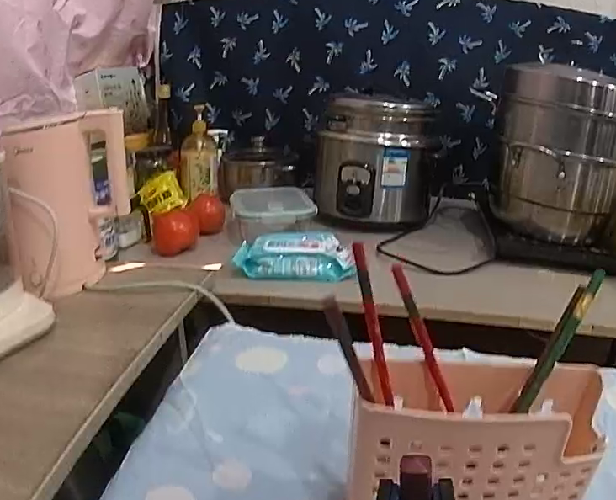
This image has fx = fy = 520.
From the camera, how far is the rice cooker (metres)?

The camera sees the rice cooker at a depth of 0.964 metres.

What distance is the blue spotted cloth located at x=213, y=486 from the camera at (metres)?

The z-distance from the camera to the blue spotted cloth located at x=213, y=486 is 0.405 metres.

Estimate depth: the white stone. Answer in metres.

I don't see any white stone in this image.

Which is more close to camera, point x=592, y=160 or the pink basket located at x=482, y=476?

For point x=592, y=160 versus the pink basket located at x=482, y=476, closer to the camera is the pink basket located at x=482, y=476.

